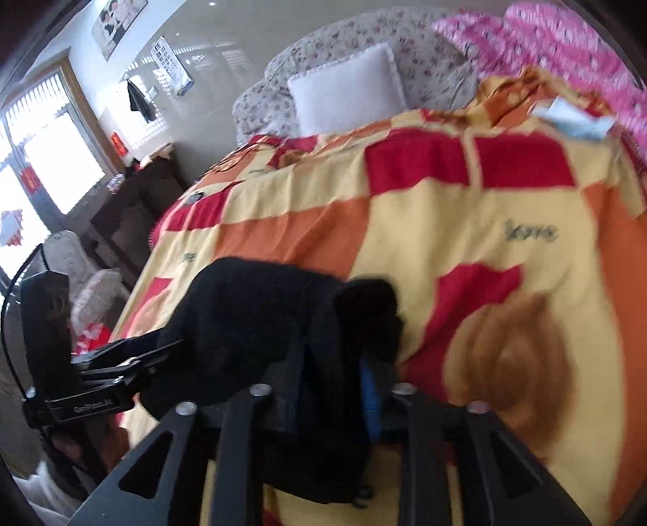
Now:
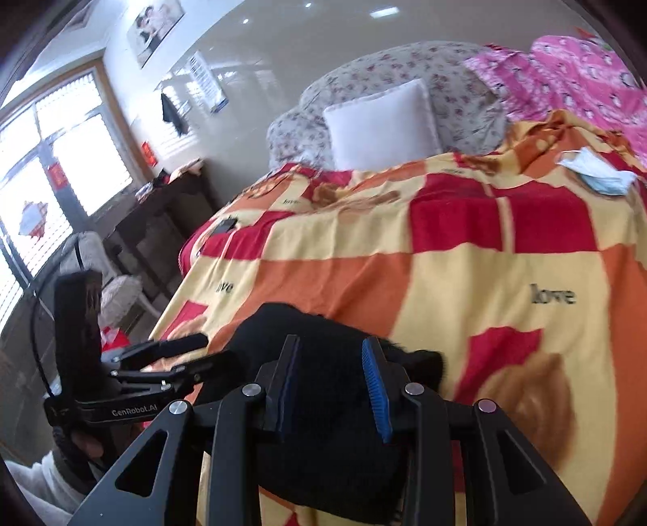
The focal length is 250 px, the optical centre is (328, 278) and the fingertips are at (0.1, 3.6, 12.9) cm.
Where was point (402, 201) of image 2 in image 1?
[359, 147]
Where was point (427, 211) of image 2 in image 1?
[384, 152]
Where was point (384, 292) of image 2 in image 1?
[342, 238]
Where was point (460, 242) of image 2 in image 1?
[421, 179]
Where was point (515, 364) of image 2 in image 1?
[494, 304]
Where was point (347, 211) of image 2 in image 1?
[303, 164]
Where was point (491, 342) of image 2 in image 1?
[463, 281]
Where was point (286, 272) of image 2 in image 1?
[244, 233]
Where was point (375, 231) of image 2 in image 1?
[330, 179]
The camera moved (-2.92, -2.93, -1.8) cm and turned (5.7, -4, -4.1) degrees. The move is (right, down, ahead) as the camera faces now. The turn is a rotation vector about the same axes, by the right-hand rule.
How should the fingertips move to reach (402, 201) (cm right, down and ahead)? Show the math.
Same point in image 1: (359, 147)
Lens distortion: too large to triangulate
Depth: about 30.8 cm
Right of the camera: about 9.9 cm
Down from the camera: about -10.2 cm
From the fingertips = (right, down, depth) - fingertips = (9.9, -10.2, 30.8) - (0.1, 3.6, 12.9) = (9.8, -13.8, 17.9) cm
Between the fingers? no
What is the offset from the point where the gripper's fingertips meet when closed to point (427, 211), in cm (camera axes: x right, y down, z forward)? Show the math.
Same point in image 1: (384, 152)
Lens distortion: too large to triangulate
Depth: about 27.8 cm
Right of the camera: about 12.0 cm
Down from the camera: about -8.2 cm
From the fingertips = (right, down, depth) - fingertips = (12.0, -8.2, 27.8) - (0.1, 3.6, 12.9) = (11.9, -11.8, 14.9) cm
Between the fingers? no
